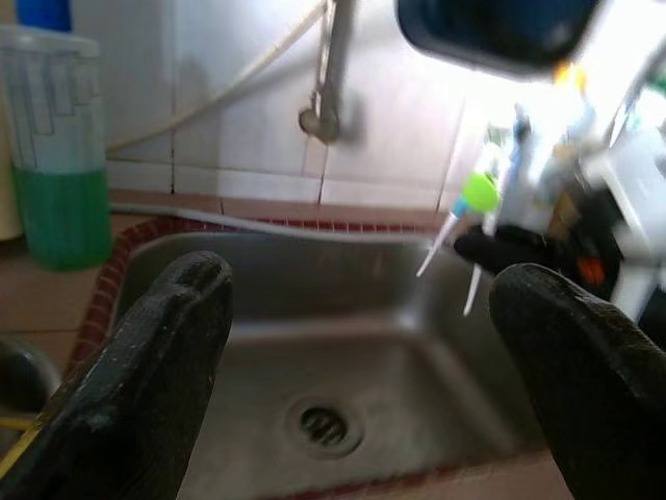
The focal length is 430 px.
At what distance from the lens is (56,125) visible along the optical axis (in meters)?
0.281

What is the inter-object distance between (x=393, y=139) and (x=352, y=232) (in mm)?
156

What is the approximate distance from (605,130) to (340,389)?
573 mm

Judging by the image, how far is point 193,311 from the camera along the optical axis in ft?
0.243

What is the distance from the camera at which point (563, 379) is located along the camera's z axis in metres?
0.074

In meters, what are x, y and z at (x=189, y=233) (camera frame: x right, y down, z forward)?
(-0.156, -0.018, 0.444)

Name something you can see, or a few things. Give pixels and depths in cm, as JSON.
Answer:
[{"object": "drain", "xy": [322, 422], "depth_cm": 44.6}]

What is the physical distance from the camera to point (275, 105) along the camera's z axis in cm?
49.7

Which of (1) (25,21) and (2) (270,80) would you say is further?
(2) (270,80)

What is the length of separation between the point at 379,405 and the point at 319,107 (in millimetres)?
344

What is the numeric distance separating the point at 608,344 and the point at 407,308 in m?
0.515

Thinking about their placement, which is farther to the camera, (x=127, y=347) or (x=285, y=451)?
(x=285, y=451)

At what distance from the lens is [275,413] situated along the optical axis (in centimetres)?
44.1

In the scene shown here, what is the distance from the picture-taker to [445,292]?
1.772 ft

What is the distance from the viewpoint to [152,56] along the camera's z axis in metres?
0.436

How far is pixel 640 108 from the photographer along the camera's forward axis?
2.002ft

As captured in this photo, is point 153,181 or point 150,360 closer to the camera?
point 150,360

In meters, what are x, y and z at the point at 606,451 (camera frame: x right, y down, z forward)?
(0.043, 0.032, 0.065)
